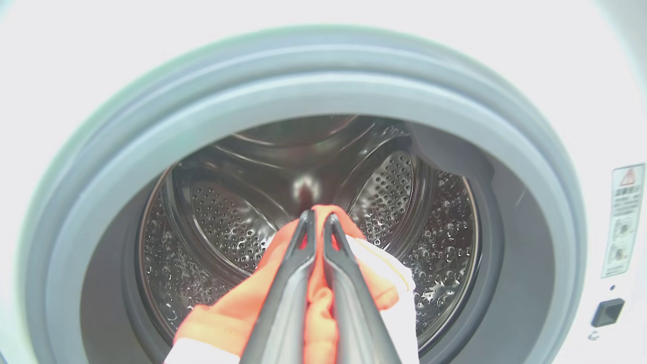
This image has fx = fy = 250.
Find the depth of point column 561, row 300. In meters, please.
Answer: Roughly 0.116 meters from the viewpoint.
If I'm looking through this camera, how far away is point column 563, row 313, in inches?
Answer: 4.7 inches or so.
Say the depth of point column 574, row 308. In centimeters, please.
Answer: About 12.2 centimeters from the camera.
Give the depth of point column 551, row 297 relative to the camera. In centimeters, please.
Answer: Point column 551, row 297 sits about 11.8 centimeters away.
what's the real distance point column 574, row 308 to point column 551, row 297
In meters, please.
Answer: Close to 0.021 meters.
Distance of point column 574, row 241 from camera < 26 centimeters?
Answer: Yes
